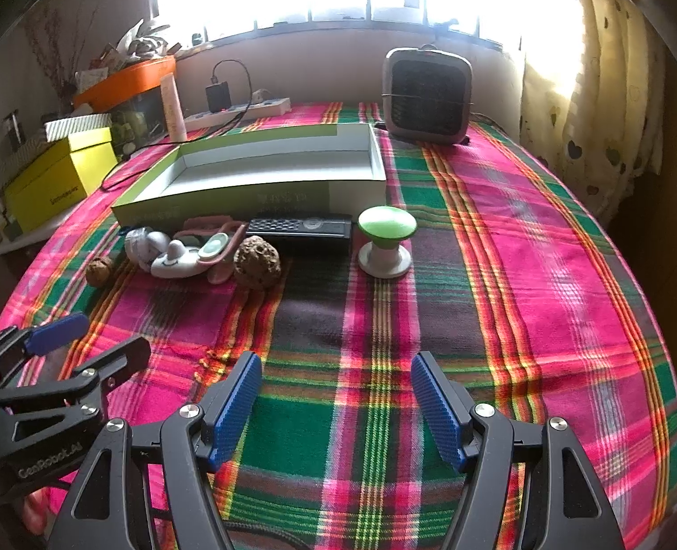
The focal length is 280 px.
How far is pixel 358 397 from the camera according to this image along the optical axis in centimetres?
11.2

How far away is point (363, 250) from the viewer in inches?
6.74

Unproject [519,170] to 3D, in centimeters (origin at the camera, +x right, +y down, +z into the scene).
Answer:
(24.0, -14.0, 28.7)

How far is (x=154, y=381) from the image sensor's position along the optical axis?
11.5 centimetres

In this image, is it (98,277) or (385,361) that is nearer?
(385,361)

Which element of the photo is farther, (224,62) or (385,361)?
(224,62)

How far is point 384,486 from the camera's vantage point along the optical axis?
84mm

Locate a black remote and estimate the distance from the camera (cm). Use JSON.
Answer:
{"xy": [300, 228], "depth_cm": 16.3}

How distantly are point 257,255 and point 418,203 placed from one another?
0.142 m

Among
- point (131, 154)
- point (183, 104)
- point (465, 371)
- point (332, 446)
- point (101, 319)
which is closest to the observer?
point (332, 446)

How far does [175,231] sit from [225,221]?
0.063m

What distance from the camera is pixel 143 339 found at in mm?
118

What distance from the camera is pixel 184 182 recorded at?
10.66 inches

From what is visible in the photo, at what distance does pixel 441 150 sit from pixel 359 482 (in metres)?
0.350

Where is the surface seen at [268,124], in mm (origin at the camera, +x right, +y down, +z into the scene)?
(-121, -263, 416)

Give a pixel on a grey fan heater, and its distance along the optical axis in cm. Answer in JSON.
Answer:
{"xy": [427, 96], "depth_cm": 28.1}

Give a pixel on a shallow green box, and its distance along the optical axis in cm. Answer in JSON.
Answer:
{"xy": [255, 199], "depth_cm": 18.4}

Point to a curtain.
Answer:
[594, 99]

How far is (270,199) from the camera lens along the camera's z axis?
185 mm

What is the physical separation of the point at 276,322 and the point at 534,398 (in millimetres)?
142

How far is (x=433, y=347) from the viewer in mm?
128

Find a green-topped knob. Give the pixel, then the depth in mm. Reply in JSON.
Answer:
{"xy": [386, 246], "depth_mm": 151}
